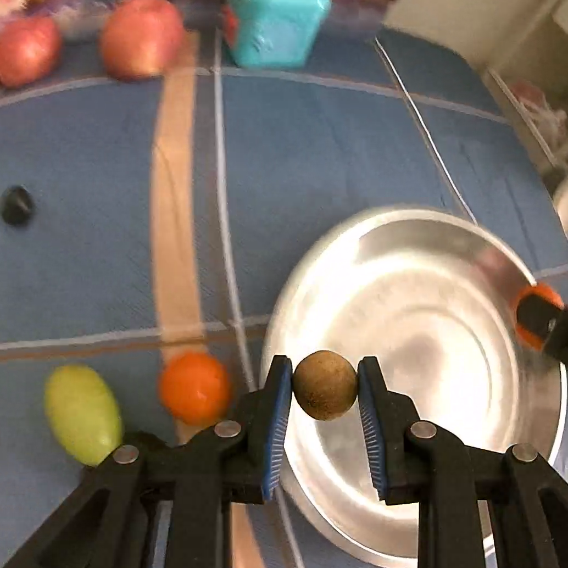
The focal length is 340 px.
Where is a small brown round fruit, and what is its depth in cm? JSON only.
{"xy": [325, 379], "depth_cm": 10.8}
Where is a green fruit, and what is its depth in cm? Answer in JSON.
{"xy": [81, 406], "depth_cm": 11.7}
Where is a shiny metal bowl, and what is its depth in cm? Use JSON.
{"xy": [417, 289], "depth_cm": 23.1}
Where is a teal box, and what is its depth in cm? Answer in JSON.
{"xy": [270, 27], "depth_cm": 22.8}
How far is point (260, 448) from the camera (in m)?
0.071
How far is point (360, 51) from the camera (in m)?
0.333
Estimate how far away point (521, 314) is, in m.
0.164
